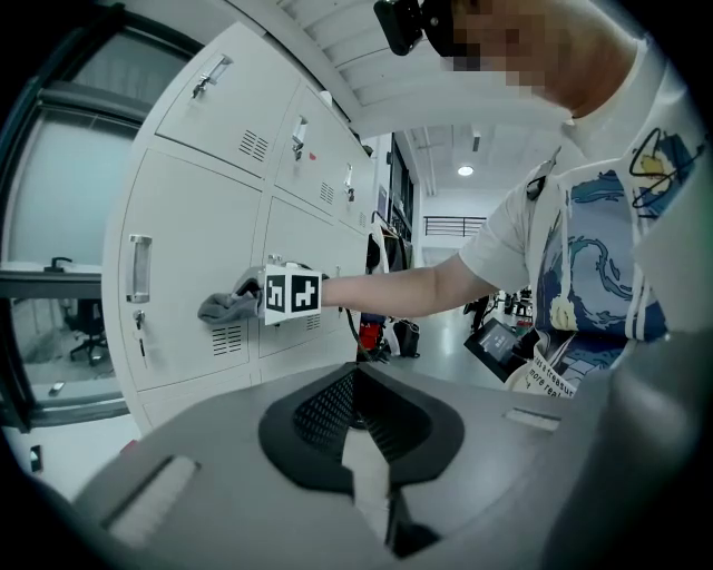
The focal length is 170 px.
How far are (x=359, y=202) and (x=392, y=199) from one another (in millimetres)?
3018

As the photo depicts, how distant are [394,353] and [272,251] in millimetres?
1847

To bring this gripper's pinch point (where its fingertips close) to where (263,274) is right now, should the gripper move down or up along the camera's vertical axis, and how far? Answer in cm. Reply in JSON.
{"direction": "up", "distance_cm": 6.7}

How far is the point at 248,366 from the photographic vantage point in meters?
0.35

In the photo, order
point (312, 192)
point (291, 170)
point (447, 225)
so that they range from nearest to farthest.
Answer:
point (291, 170) < point (312, 192) < point (447, 225)

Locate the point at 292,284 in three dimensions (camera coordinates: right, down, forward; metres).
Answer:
(-0.084, 0.003, 0.211)

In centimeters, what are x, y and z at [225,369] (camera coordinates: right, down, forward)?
(-29.1, 19.3, 29.4)

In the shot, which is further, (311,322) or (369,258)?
(369,258)

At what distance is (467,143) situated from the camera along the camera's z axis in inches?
121.98

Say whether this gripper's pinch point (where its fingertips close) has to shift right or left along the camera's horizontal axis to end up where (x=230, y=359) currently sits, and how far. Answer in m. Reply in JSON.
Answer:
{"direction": "left", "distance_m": 0.291}

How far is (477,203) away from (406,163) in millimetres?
2775

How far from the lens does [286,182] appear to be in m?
0.39

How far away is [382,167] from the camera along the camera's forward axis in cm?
201.5

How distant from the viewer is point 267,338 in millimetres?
396

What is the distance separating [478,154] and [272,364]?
19.370 feet

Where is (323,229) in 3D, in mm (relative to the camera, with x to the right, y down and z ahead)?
(-111, -178, 548)

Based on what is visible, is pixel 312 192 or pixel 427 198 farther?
pixel 427 198

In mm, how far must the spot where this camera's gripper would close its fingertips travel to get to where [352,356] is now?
816

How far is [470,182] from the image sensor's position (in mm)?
4454

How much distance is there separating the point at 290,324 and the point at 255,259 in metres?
0.21

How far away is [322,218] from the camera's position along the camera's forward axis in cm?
53.6

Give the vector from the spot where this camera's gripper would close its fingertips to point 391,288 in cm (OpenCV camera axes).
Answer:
(5.8, -4.1, 20.1)

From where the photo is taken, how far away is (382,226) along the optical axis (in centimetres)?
158.9

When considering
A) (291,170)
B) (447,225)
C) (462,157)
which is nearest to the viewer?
(291,170)

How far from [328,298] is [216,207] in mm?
285

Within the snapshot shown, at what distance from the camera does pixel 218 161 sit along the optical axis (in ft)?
0.76

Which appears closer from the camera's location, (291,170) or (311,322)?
(291,170)
